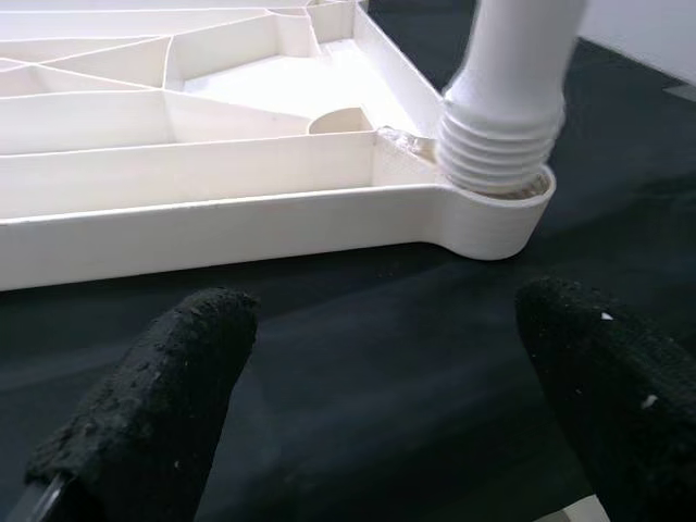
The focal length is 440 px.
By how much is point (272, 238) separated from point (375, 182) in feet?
0.220

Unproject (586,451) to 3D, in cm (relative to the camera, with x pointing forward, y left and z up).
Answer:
(7.6, -4.0, -3.2)

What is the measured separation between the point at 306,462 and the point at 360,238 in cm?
9.6

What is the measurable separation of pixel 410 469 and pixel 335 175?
13.7cm

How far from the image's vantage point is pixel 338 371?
15.2 centimetres

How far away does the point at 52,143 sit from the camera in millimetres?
228

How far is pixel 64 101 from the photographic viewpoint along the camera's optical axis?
0.225 metres

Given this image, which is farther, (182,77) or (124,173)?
(182,77)

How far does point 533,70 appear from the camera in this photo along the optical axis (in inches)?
5.84

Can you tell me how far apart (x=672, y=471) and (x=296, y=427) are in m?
0.102

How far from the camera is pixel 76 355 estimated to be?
0.153 m

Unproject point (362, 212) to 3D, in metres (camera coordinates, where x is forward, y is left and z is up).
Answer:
(0.185, -0.005, 0.021)

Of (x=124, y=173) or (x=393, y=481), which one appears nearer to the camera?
(x=393, y=481)

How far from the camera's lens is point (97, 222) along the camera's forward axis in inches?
6.34

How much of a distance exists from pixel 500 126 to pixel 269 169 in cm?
10.3

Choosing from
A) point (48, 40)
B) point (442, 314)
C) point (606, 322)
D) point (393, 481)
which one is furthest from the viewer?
point (48, 40)

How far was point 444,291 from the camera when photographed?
7.13 inches

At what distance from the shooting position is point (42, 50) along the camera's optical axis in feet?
0.902

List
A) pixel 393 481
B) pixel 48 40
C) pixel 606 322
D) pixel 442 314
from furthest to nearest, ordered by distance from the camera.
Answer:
pixel 48 40 → pixel 442 314 → pixel 393 481 → pixel 606 322

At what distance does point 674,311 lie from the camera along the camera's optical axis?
176 millimetres

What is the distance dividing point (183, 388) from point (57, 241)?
12.9 centimetres

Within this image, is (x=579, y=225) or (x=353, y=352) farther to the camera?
(x=579, y=225)

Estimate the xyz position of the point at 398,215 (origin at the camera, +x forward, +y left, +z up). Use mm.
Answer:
(190, -20, 20)
